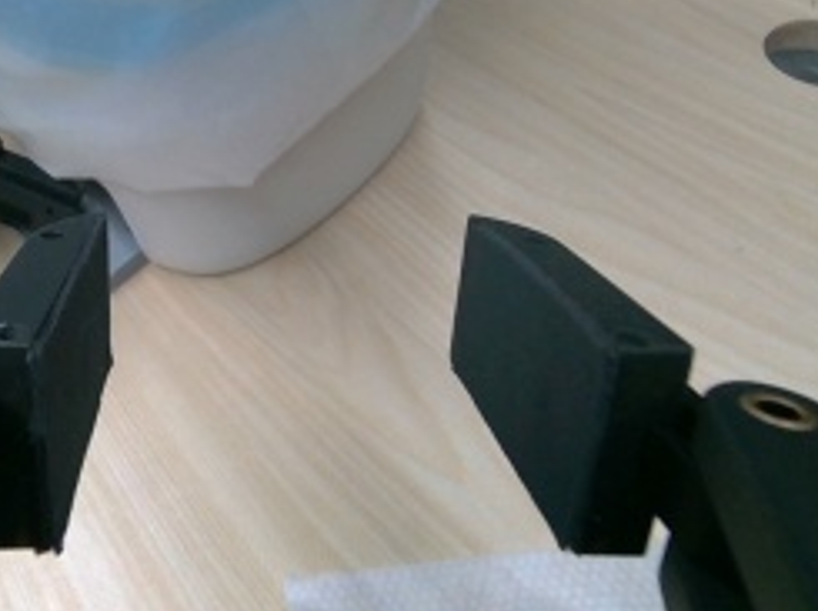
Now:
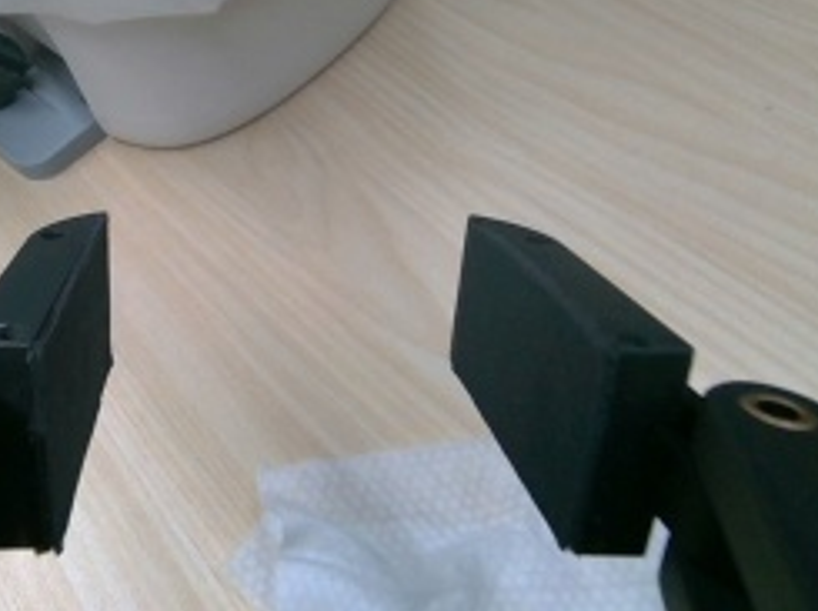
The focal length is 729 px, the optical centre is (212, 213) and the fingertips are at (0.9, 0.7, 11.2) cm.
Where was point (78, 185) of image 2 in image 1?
[125, 306]
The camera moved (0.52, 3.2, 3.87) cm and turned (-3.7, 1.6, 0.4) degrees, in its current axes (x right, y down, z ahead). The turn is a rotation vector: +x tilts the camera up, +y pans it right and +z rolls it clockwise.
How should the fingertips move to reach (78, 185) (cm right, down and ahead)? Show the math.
Match in image 1: (125, 306)
Lens distortion: small
Without the rotation = (125, 306) rotated by (3.7, -1.6, -0.4) degrees = (105, 259)
Parallax in y = 259 − 185 = 74 px
Pixels from centre = 259 − 213 = 46 px
Depth = (focal length × move down − pixels from centre × move ahead) ÷ parallax = (729 × 3.2 − 46 × 3.87) ÷ 74 = (2332.8 − 178.02) ÷ 74 = 2154.78 ÷ 74 = 29.1 cm
Right of the camera = (x − centre x) × depth ÷ focal length = (78 − 212) × 29.1 ÷ 729 = -5.3 cm
Down from the camera = (y − centre y) × depth ÷ focal length = (185 − 213) × 29.1 ÷ 729 = -1.1 cm
Offset = (right, down, depth) − fingertips = (-5.3, -1.1, 29.1) − (0.9, 0.7, 11.2) = (-6.2, -1.8, 17.9) cm
Between the fingers? no
